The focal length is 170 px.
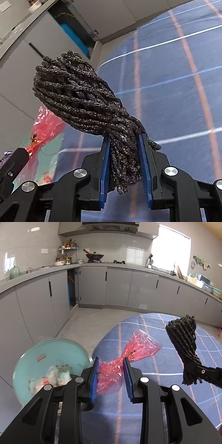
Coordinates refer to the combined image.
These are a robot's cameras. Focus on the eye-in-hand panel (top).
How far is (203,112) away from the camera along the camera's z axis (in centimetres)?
18.0

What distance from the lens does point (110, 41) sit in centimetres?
176.9

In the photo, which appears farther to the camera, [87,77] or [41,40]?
[41,40]

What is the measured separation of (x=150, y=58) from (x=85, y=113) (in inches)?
8.17

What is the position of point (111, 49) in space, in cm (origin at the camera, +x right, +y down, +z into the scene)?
(-0.2, -62.6, 166.3)

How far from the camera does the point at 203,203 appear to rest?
0.207 ft

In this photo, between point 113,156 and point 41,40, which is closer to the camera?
point 113,156

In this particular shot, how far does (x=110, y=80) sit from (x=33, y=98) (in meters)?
0.751

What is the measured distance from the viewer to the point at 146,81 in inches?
10.11

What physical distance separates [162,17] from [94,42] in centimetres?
159.9

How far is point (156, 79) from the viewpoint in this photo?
0.248 meters

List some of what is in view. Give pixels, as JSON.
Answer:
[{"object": "pink bag", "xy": [47, 126]}]

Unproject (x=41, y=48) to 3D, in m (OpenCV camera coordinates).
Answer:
(-0.467, -0.405, 1.017)

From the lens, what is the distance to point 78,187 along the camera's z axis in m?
0.075

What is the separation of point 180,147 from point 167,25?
25.2 cm

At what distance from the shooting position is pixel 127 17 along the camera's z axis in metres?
1.521

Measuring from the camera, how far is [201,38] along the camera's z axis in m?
0.238
